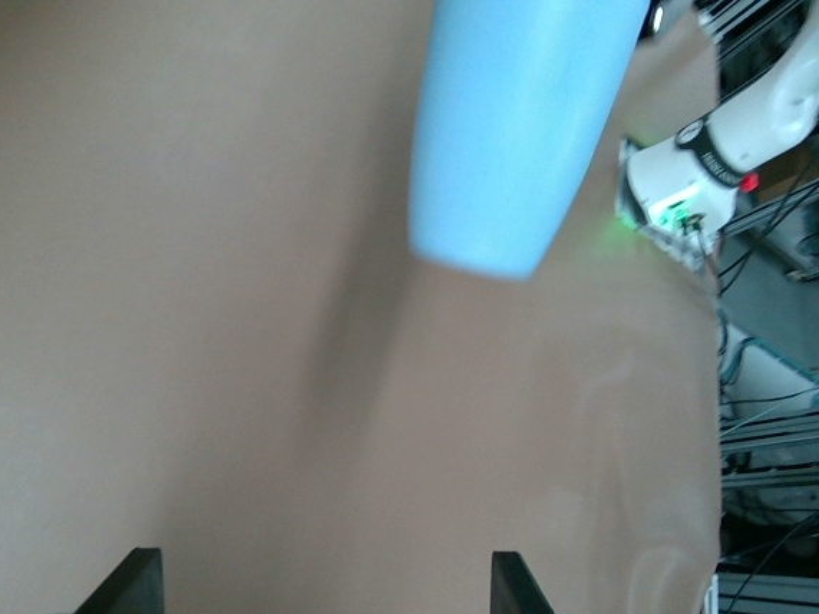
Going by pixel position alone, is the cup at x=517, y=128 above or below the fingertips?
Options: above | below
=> above
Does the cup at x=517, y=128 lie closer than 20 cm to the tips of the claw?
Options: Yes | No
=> Yes
